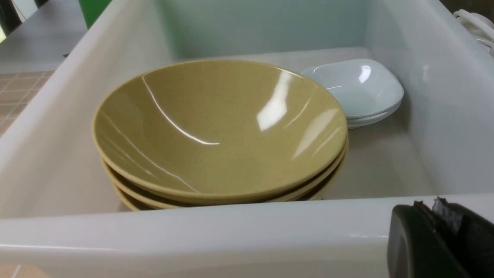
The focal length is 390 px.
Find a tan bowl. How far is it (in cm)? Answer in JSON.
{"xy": [217, 130], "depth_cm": 43.8}
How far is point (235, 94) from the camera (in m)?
0.45
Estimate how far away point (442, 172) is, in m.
0.41
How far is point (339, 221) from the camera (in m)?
0.22
